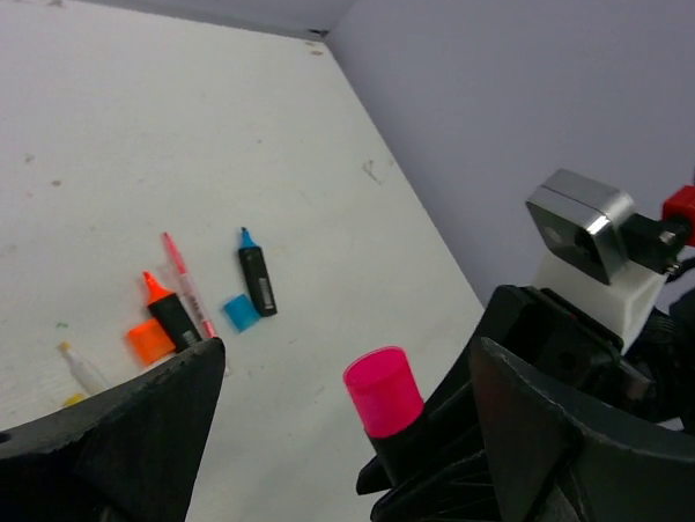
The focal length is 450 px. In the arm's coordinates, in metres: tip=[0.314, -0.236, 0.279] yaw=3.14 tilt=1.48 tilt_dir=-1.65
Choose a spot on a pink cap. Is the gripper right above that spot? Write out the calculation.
Pink cap: pixel (378, 380)
Where the gripper would land: (113, 470)
Error right in the picture ≈ 0.024 m
Error up in the picture ≈ -0.003 m
Picture right, in the arm's axes = (cos(yaw), sin(yaw)) = (cos(3.14), sin(3.14)) = (-1.000, 0.002)
Picture up, in the arm's axes = (-sin(yaw), cos(yaw)) = (-0.002, -1.000)
Move = error right * picture right + error up * picture up = 0.024 * (-1.000, 0.002) + (-0.003) * (-0.002, -1.000) = (-0.024, 0.003) m
New position = tip + move = (0.314, -0.236) + (-0.024, 0.003) = (0.290, -0.233) m
Length of the move = sqrt((-0.024)^2 + 0.003^2) = 0.024 m
Lined up (within 0.02 m)? 0.024 >= 0.02, so no
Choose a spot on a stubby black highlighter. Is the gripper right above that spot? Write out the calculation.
Stubby black highlighter: pixel (252, 264)
Where the gripper would land: (113, 470)
Error right in the picture ≈ 0.068 m
Error up in the picture ≈ 0.204 m
Picture right, in the arm's axes = (cos(yaw), sin(yaw)) = (cos(3.14), sin(3.14)) = (-1.000, 0.002)
Picture up, in the arm's axes = (-sin(yaw), cos(yaw)) = (-0.002, -1.000)
Move = error right * picture right + error up * picture up = 0.068 * (-1.000, 0.002) + 0.204 * (-0.002, -1.000) = (-0.068, -0.204) m
New position = tip + move = (0.314, -0.236) + (-0.068, -0.204) = (0.246, -0.440) m
Length of the move = sqrt((-0.068)^2 + (-0.204)^2) = 0.215 m
Lined up (within 0.02 m)? 0.215 >= 0.02, so no
